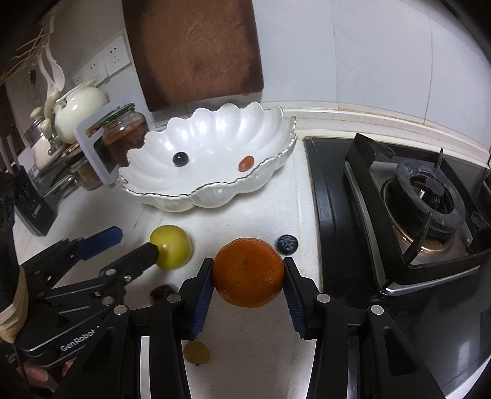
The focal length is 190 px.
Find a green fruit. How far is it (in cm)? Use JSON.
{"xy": [172, 241], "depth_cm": 17.2}
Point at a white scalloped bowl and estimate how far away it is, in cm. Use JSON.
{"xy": [215, 140], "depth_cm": 35.6}
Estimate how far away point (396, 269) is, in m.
0.112
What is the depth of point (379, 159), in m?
0.239
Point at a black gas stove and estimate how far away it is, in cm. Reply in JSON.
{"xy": [404, 232], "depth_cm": 15.8}
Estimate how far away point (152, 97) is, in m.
0.326
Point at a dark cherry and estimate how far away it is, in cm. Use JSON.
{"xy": [287, 244], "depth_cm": 18.1}
